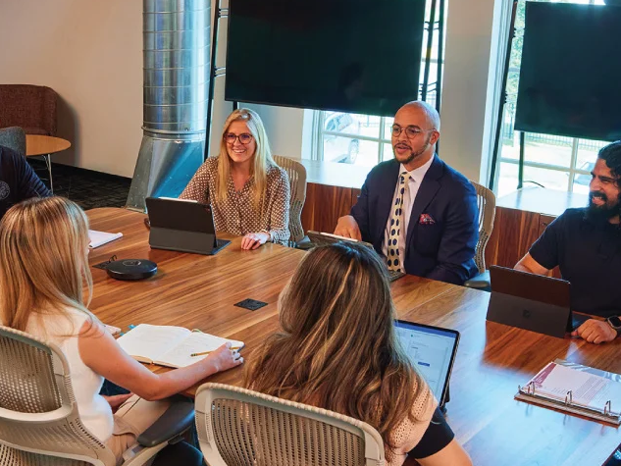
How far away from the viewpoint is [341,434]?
74.5 inches

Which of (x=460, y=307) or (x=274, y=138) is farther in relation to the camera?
(x=274, y=138)

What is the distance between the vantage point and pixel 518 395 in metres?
2.61

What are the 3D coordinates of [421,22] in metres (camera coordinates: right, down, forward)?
(0.63, -1.21, 5.47)

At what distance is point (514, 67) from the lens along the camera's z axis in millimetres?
6096

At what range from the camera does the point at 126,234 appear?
407 cm

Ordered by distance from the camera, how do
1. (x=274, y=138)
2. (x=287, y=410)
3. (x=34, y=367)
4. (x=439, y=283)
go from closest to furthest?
(x=287, y=410)
(x=34, y=367)
(x=439, y=283)
(x=274, y=138)

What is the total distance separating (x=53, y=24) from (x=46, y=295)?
6.35 m

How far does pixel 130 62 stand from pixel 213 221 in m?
4.27

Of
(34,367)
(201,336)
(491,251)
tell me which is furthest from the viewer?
(491,251)

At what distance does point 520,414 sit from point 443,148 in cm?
390

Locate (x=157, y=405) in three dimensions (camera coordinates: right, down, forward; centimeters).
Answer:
(-44, 49, 266)

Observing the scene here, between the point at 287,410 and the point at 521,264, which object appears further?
the point at 521,264

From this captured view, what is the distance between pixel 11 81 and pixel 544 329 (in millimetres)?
6759

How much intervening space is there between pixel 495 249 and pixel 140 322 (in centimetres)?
280

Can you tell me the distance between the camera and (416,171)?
410 cm

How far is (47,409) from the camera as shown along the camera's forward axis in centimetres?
231

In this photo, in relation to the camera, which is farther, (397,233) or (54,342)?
(397,233)

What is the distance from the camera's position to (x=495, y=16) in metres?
5.94

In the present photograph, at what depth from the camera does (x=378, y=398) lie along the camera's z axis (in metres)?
2.01

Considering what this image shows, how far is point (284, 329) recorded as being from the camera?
2.12 meters

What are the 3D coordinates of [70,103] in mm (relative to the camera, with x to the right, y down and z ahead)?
(-2105, -1132, 8276)

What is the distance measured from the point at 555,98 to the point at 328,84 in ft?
4.55
